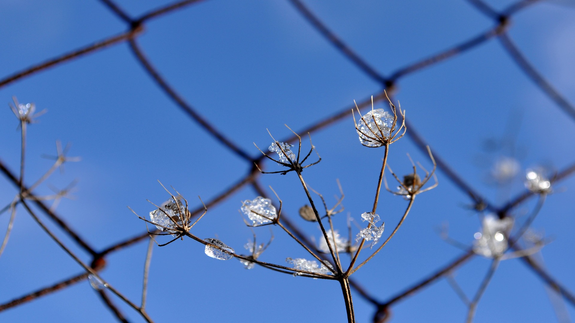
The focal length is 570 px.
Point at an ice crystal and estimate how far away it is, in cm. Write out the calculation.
Position in the image: (308, 265)
Edge pixels: (286, 261), (330, 271)
Apparent span = sqrt((330 - 286)**2 + (271 - 261)**2) = 45 px
Real span ~ 1.3 cm
Depth = focal length * real span / apparent span = 570 * 1.3 / 45 = 16.5 cm
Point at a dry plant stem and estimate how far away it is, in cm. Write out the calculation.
Position in the image: (261, 263)
Edge pixels: (183, 233), (334, 278)
Apparent span = sqrt((334 - 183)**2 + (278 - 233)**2) = 158 px
Real span ~ 3.6 cm
Depth = focal length * real span / apparent span = 570 * 3.6 / 158 = 13.0 cm
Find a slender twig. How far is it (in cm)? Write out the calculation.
Position in the image: (146, 272)
Edge pixels: (142, 309), (151, 235)
Apparent span = sqrt((151 - 142)**2 + (309 - 235)**2) = 75 px
Real span ~ 2.1 cm
Depth = focal length * real span / apparent span = 570 * 2.1 / 75 = 16.0 cm
